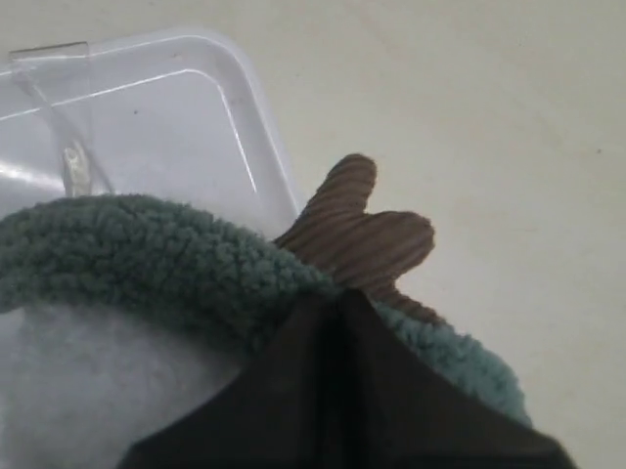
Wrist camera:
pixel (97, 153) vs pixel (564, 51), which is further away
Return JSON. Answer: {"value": "pixel (564, 51)"}
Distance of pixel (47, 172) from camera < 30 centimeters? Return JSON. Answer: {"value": true}
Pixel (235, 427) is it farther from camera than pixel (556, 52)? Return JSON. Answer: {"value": false}
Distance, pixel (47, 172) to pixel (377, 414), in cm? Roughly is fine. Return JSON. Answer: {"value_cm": 20}
